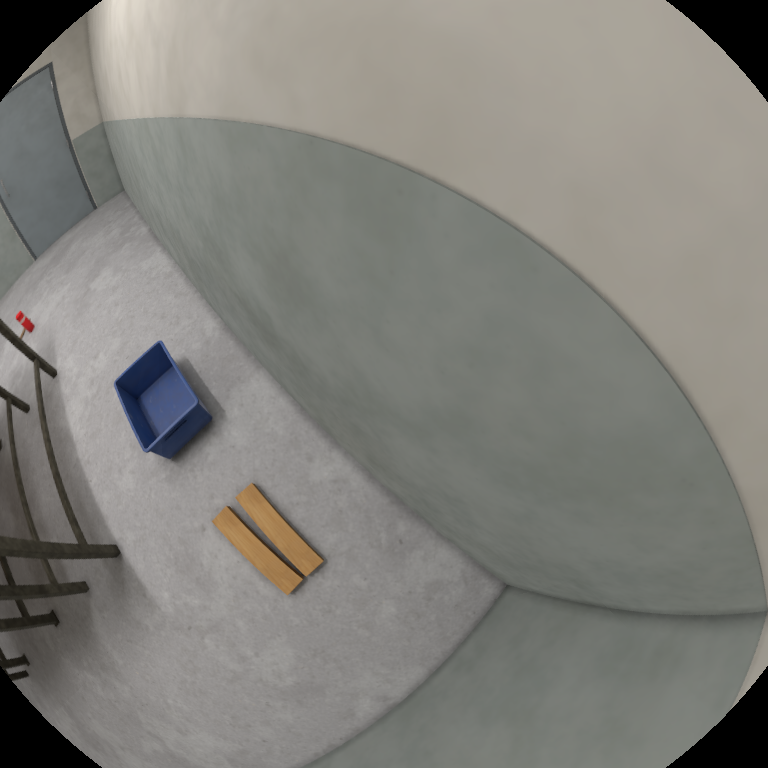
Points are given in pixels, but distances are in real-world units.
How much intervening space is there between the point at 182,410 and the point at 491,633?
151.1 centimetres

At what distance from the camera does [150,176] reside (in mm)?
692

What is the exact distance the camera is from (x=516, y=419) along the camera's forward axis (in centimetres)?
29.1

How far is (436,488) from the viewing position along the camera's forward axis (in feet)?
2.08

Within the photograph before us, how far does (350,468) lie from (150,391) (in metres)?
0.99

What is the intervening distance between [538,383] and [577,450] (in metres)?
0.09

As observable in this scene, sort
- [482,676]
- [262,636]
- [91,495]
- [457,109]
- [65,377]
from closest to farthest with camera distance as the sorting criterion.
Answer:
[457,109]
[482,676]
[262,636]
[91,495]
[65,377]

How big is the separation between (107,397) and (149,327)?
43.9 cm

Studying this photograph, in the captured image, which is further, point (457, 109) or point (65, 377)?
point (65, 377)

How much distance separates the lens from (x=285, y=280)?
459mm

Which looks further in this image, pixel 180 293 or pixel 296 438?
pixel 180 293

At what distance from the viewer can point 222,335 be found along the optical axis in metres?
1.21

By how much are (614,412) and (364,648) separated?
112.3cm

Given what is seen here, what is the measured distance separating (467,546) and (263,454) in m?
0.82

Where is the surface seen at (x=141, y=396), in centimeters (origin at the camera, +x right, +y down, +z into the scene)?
(-112.8, 5.8, 100.0)

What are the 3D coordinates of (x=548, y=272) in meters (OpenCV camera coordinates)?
(0.114, -0.077, 0.166)

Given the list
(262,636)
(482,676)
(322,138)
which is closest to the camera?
(322,138)

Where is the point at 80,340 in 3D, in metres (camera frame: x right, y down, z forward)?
(-1.873, -0.269, 1.041)

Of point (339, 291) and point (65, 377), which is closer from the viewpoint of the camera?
point (339, 291)

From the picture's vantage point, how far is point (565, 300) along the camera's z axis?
170 mm

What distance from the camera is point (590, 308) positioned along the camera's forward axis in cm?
15.8

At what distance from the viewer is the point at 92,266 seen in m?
1.29

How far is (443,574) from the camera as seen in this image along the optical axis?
2.970 ft
